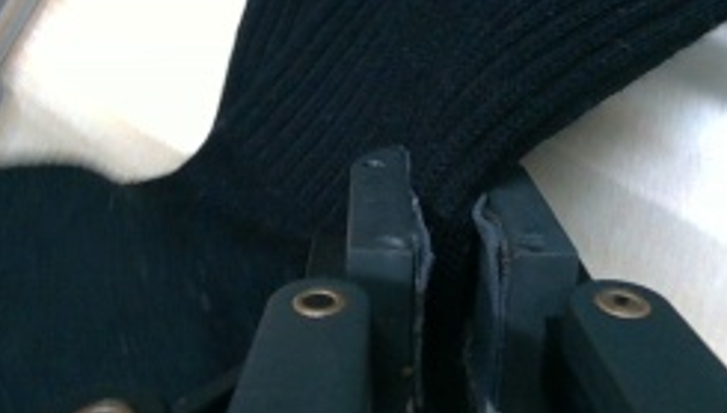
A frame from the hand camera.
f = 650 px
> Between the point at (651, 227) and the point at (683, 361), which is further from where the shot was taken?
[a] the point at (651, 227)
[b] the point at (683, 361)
[a] the point at (651, 227)
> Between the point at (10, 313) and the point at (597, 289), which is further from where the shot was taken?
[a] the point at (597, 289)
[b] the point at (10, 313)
[b] the point at (10, 313)
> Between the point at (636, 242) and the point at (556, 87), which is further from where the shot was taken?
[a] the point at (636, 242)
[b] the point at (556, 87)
[a] the point at (636, 242)
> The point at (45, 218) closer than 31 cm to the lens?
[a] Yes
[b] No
[a] Yes
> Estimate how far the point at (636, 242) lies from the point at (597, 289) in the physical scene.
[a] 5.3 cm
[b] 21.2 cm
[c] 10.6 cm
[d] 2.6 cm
[a] 5.3 cm
